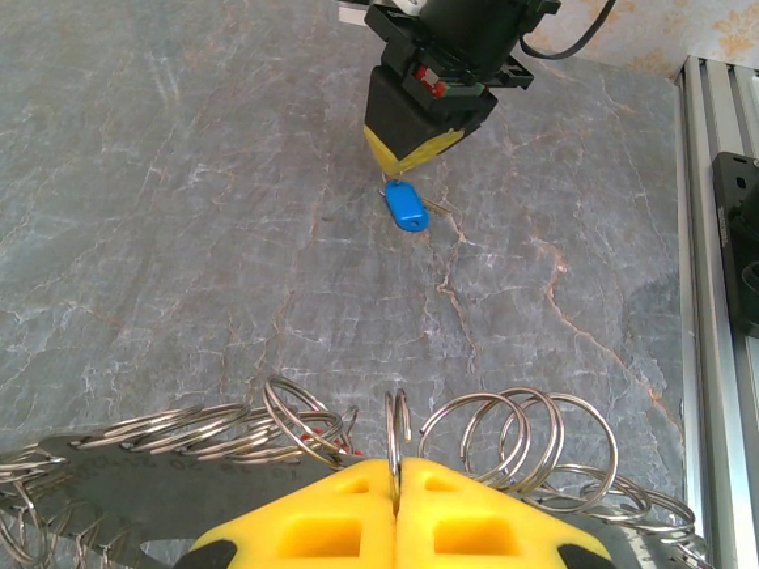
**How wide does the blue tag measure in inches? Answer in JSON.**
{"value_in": 1.0}

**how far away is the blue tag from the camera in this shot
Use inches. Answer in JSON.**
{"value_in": 13.6}

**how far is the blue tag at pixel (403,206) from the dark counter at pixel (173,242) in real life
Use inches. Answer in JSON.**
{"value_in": 5.8}

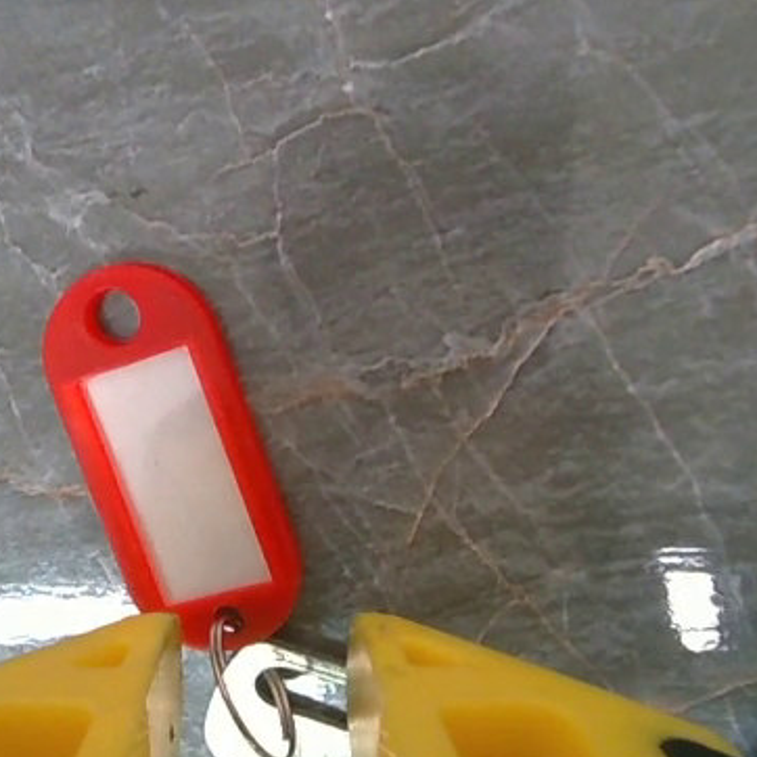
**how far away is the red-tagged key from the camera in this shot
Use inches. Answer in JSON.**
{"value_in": 3.8}

